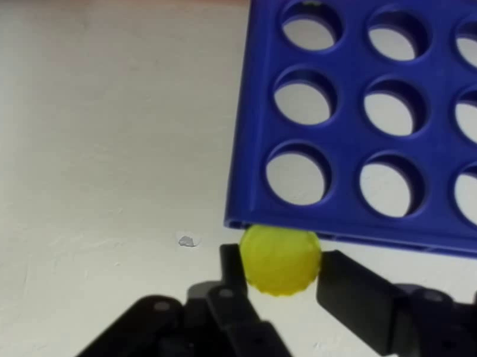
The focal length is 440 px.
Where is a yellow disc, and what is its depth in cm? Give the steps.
Pixel: (281, 251)
Opposite edges: (274, 294), (283, 228)
Size in pixels = sqrt((283 - 274)^2 + (294 - 228)^2) = 67 px
True size ≈ 2.4 cm
Depth = focal length * true size / size in pixels = 440 * 2.4 / 67 = 15.8 cm
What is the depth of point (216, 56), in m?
0.401
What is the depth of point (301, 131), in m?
0.165
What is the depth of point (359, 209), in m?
0.157
